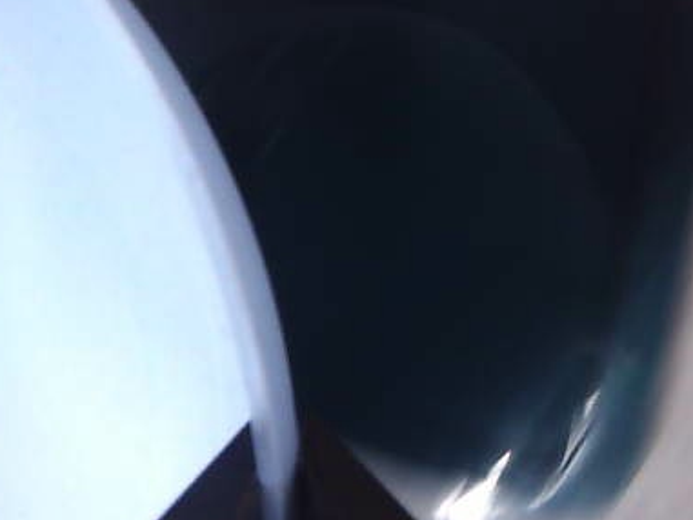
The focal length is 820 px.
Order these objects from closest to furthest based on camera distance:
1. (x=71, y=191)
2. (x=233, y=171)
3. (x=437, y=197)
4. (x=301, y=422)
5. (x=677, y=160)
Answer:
(x=301, y=422), (x=71, y=191), (x=677, y=160), (x=437, y=197), (x=233, y=171)

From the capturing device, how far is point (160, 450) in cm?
14.6

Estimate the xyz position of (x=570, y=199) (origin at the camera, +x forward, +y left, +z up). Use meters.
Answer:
(0.184, -0.049, 0.013)

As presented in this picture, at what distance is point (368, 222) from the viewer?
0.668 feet

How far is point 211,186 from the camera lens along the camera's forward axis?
10.0 centimetres

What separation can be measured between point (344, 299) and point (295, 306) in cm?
1.4

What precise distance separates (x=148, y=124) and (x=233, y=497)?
0.204ft

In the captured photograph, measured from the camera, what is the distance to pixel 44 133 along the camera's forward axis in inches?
5.69

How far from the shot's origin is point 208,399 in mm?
137

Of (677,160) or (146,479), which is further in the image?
(677,160)

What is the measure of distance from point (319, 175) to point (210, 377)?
84 mm

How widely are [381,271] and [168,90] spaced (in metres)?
0.11

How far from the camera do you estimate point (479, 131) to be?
190 millimetres

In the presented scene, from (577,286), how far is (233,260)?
0.349 ft

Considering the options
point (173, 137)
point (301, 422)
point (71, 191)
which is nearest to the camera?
point (173, 137)

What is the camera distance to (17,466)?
0.558ft

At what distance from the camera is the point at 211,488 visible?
9.8 cm

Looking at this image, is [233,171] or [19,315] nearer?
[19,315]

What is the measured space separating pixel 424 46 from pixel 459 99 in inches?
0.59

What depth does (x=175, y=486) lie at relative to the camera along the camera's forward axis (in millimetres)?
144

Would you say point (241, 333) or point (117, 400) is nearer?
point (241, 333)

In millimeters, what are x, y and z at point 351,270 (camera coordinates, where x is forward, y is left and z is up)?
(207, -1, -3)

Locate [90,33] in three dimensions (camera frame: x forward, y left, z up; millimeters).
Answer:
(129, 41, 36)
